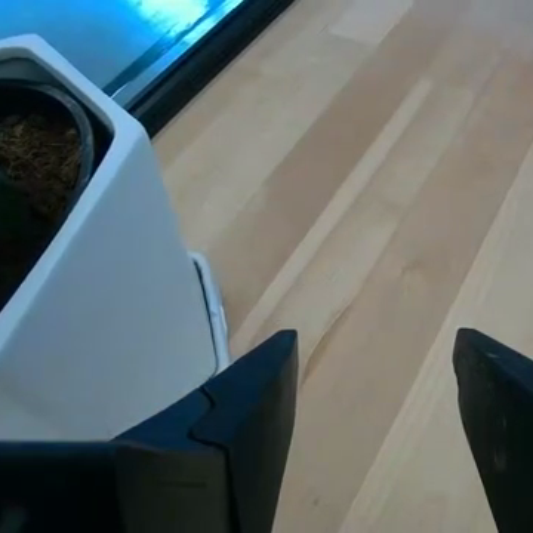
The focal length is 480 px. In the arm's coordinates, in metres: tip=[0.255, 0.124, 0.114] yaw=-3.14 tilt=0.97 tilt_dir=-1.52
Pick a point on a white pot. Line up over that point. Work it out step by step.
White pot: pixel (94, 353)
Going straight down, the gripper lands at: (376, 477)
Error right in the picture ≈ -0.081 m
Error up in the picture ≈ 0.013 m
Picture right, in the arm's axes = (cos(yaw), sin(yaw)) = (cos(-3.14), sin(-3.14)) = (-1.000, -0.002)
Picture up, in the arm's axes = (-sin(yaw), cos(yaw)) = (0.002, -1.000)
Move = error right · picture right + error up · picture up = -0.081 · (-1.000, -0.002) + 0.013 · (0.002, -1.000) = (0.081, -0.013) m
Target = tip + move = (0.255, 0.124) + (0.081, -0.013) = (0.336, 0.111) m
Length of the move = √(0.081² + (-0.013)²) = 0.082 m
Lined up before the move (within 0.02 m)? 0.082 ≥ 0.02, so no
